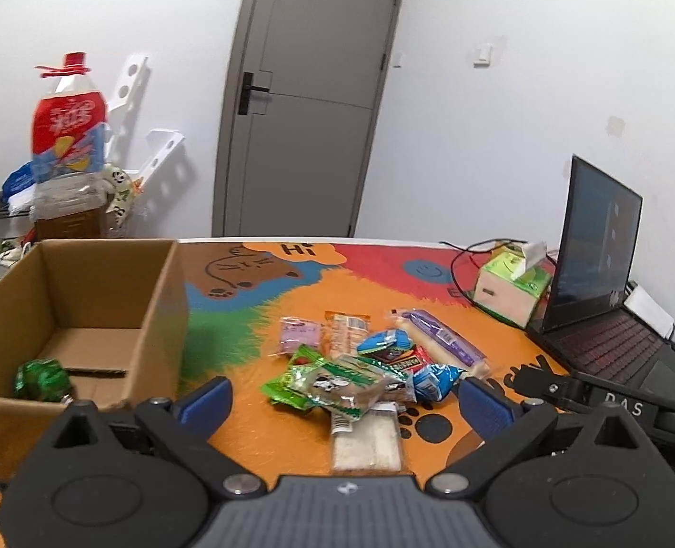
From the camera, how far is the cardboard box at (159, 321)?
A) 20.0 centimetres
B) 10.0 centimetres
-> A)
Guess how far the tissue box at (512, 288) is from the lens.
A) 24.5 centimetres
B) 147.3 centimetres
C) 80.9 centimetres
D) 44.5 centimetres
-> D)
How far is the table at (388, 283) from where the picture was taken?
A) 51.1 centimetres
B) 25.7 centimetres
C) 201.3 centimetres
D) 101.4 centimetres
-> A)
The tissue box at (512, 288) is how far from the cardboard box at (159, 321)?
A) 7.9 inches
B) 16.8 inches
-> B)
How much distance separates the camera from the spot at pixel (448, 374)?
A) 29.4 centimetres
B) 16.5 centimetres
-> A)
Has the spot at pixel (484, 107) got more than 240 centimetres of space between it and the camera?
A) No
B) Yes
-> A)
